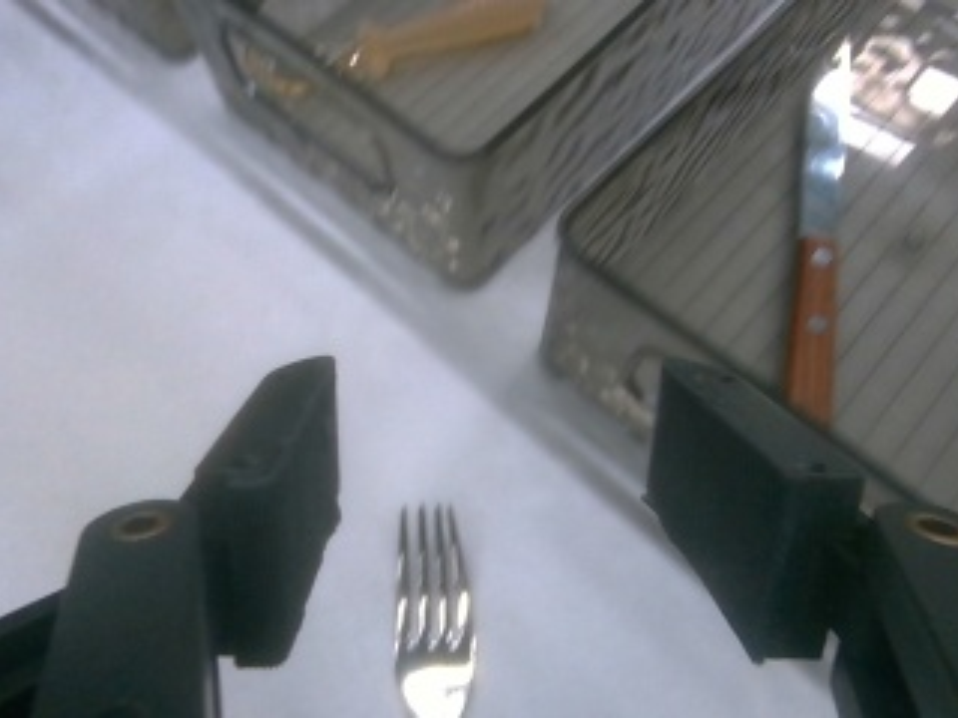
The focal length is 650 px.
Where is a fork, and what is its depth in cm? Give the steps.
Pixel: (435, 638)
Edges: (396, 611), (468, 611)
Apparent size = 468 − 396 = 72 px
Actual size ≈ 2.2 cm
Distance from the camera = focal length × actual size / apparent size = 650 × 2.2 / 72 = 19.9 cm
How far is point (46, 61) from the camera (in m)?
0.306
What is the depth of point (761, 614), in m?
0.073
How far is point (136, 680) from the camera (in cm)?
4.8
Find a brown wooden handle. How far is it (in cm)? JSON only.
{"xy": [812, 315], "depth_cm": 22.5}
